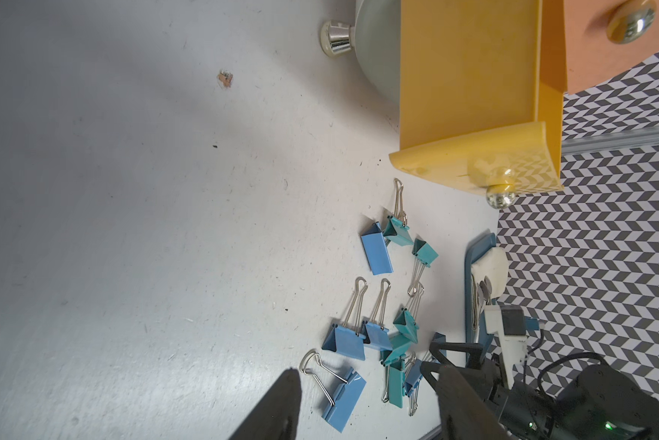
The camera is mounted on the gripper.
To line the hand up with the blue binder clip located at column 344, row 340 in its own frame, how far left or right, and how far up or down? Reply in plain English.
The sideways and vertical offset from the gripper's axis to the blue binder clip located at column 344, row 340 is 0.012 m left and 0.124 m down.

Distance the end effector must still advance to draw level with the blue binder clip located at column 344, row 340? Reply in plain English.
The along-axis distance from the fingertips to the blue binder clip located at column 344, row 340 works out to 0.122 m.

